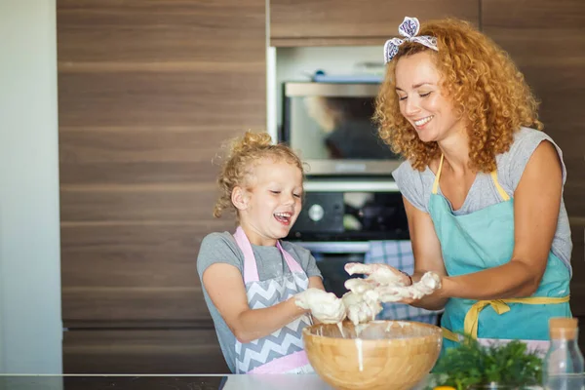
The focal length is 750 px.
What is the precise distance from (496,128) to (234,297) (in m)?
0.69

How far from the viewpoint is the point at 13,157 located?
2906 millimetres

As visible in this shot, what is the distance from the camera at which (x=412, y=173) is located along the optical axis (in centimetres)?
181

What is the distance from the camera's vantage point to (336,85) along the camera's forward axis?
8.87ft

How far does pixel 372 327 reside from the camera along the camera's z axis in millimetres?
1221

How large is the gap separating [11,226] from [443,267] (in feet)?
5.98

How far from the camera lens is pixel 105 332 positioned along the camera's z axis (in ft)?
9.06

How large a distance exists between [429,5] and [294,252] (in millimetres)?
1341

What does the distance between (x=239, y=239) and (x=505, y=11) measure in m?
1.56

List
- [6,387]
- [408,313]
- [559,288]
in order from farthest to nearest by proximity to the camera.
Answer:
[408,313] → [559,288] → [6,387]

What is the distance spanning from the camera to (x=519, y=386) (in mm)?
985

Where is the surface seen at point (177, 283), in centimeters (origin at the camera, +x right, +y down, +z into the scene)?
(-42, 32, 274)

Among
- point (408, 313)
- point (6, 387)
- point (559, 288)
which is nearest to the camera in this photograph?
point (6, 387)

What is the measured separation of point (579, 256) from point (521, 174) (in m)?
1.28

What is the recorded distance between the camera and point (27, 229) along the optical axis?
2910 millimetres

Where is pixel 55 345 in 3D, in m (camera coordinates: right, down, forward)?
(-0.92, 0.58, 2.88)

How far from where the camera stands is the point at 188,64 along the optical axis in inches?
107

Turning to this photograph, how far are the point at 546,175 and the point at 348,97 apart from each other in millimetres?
1237

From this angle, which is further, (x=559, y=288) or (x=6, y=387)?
(x=559, y=288)

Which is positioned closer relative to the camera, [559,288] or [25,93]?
[559,288]

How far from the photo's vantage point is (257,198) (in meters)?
1.66

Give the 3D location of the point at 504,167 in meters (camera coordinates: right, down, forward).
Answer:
(0.47, -0.06, 1.64)
